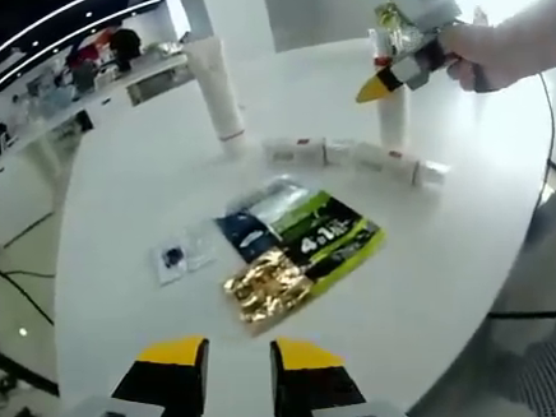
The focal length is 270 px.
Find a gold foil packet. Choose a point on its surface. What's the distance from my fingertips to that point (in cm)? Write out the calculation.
Where the fingertips would meet: pixel (236, 319), depth ≈ 12.4 cm
Gold foil packet: pixel (272, 286), depth ≈ 22.2 cm
Forward = object depth - fingertip depth = 22.2 - 12.4 = 9.8 cm
Right of the fingertips ≈ 2.9 cm
Down from the fingertips ≈ 0.9 cm
Straight-line distance = √(forward² + right² + down²) = √(9.8² + 2.9² + 0.9²) = 10.3 cm
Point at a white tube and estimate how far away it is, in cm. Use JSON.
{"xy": [207, 59], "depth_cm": 31.7}
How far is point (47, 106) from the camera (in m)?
3.228
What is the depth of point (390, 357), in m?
0.152
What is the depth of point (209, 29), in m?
2.212
